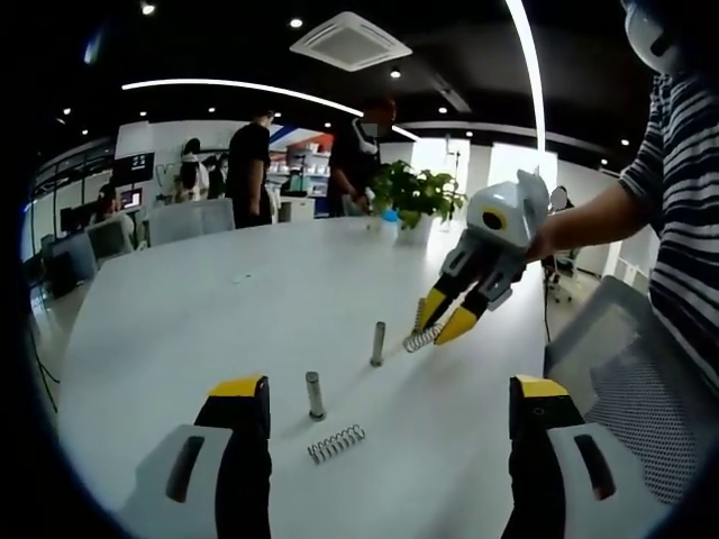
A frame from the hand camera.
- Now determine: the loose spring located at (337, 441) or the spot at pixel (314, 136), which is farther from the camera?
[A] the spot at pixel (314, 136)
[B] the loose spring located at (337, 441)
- A
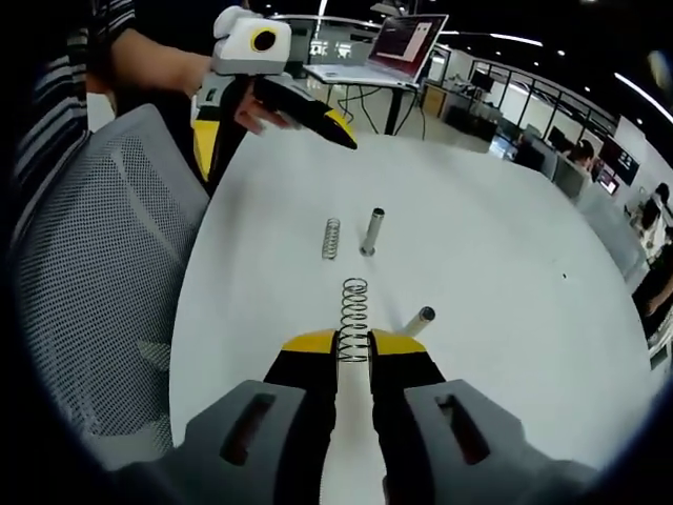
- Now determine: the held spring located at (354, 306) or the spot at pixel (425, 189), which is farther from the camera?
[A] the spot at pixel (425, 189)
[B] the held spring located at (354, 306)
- A
